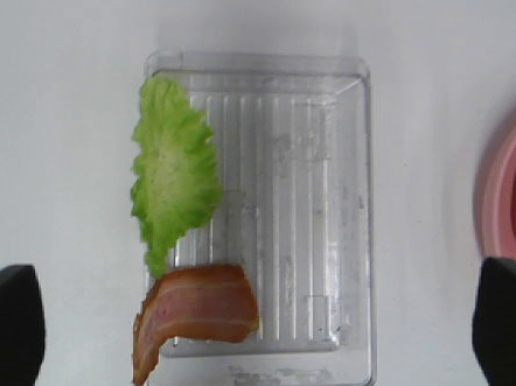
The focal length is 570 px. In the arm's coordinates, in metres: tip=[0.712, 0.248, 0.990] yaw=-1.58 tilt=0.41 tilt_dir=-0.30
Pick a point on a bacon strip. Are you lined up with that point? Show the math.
Bacon strip: at (204, 301)
Spot straight below the gripper: (201, 209)
Gap right in the image ≈ 0.005 m
Gap up in the image ≈ -0.058 m
Image right, in the arm's axes = (cos(yaw), sin(yaw)) = (cos(-1.58), sin(-1.58)) = (-0.009, -1.000)
Image up, in the arm's axes = (-sin(yaw), cos(yaw)) = (1.000, -0.009)
Move = gap right × image right + gap up × image up = 0.005 × (-0.009, -1.000) + (-0.058) × (1.000, -0.009) = (-0.058, -0.004) m
New position = tip + move = (0.712, 0.248) + (-0.058, -0.004) = (0.654, 0.244) m
Length of the move = √((-0.058)² + (-0.004)²) = 0.058 m
Lined up (within 0.02 m)? 0.058 ≥ 0.02, so no
